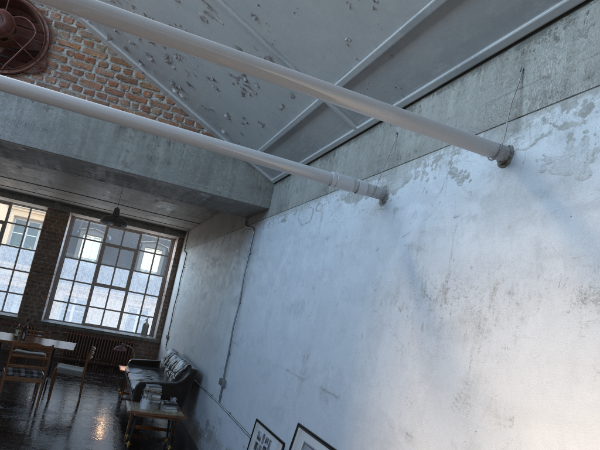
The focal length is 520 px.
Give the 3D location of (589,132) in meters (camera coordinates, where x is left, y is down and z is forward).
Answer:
(-1.27, -0.41, 2.28)

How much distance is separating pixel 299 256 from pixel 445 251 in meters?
2.51

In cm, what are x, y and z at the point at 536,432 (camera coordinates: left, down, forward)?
(-99, 87, 217)

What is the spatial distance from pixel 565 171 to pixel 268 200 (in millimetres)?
4872

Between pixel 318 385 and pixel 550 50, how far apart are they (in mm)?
2942

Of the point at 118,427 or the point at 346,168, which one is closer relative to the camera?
the point at 346,168

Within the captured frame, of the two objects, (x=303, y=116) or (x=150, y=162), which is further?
(x=150, y=162)

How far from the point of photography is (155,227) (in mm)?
14422

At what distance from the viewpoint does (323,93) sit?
2380 mm

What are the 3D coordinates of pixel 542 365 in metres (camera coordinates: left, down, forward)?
(-1.04, 0.60, 2.22)

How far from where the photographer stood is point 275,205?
673cm

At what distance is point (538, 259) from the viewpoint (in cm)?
238

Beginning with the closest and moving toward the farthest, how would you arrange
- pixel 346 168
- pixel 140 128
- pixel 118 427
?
pixel 140 128 < pixel 346 168 < pixel 118 427

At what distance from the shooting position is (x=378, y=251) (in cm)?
382

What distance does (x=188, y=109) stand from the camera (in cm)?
664

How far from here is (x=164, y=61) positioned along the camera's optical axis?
19.4 feet

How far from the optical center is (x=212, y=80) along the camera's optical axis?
220 inches

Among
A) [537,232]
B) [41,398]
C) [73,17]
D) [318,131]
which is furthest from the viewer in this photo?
[41,398]

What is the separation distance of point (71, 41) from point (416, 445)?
602cm

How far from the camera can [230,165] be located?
6813 millimetres

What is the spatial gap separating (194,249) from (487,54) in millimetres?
10191

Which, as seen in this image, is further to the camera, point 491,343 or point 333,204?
point 333,204

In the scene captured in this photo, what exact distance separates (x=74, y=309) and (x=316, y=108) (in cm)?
1196
